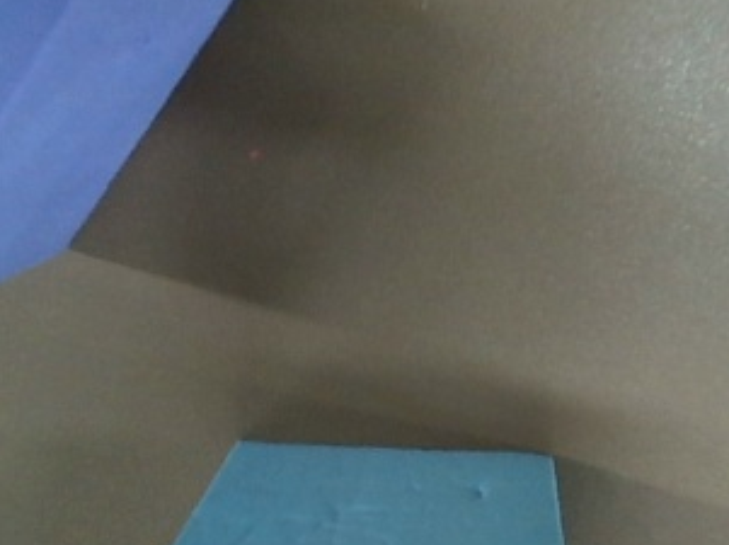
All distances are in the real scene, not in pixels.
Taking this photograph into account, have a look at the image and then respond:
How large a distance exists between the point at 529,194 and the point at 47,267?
0.09 metres

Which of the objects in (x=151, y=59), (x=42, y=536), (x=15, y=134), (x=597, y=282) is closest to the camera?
(x=15, y=134)

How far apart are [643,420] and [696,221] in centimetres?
3.8

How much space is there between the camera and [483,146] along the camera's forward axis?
16.5 centimetres

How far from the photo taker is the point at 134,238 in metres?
0.18

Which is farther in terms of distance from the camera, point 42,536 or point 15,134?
point 42,536

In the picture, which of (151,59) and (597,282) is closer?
(151,59)

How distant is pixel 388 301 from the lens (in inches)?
6.84

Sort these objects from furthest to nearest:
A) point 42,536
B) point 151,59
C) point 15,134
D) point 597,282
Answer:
point 42,536 > point 597,282 > point 151,59 > point 15,134

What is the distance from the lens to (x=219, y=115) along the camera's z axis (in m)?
0.17

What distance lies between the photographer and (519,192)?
0.544ft

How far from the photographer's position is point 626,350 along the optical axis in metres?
0.17

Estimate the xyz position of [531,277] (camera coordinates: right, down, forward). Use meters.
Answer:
(0.030, 0.001, 0.169)

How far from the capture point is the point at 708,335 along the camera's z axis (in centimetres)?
16.7

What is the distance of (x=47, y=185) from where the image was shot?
0.14 m

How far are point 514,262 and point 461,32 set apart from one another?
4.2 centimetres

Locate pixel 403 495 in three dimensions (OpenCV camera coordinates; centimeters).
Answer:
(0.7, 3.8, 16.2)

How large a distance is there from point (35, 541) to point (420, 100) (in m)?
0.12

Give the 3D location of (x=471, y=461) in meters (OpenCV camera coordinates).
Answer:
(0.020, 0.035, 0.175)

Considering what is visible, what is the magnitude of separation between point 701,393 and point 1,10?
13.1 centimetres

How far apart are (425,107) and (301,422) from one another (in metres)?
0.06

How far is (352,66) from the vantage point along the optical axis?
16.5 centimetres
